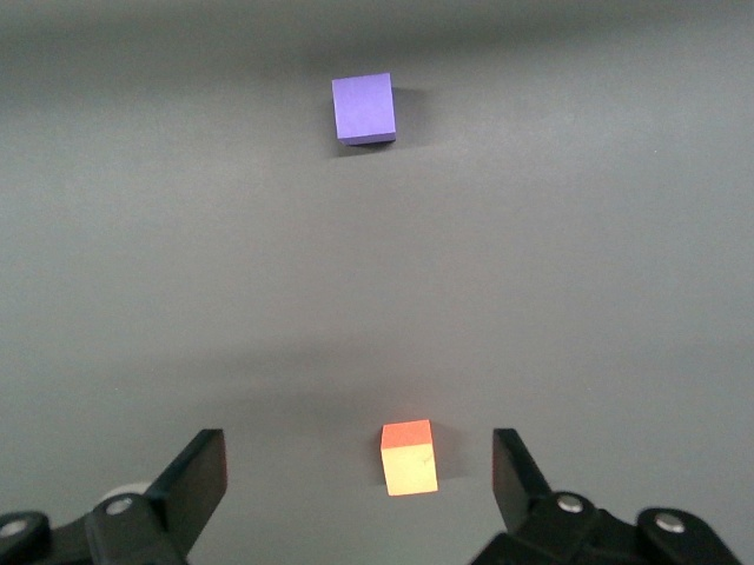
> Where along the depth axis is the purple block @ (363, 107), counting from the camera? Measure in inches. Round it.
19
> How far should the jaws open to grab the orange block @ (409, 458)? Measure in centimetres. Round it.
6
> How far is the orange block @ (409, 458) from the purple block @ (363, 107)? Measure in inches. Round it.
16
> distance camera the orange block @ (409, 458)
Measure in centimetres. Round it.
54
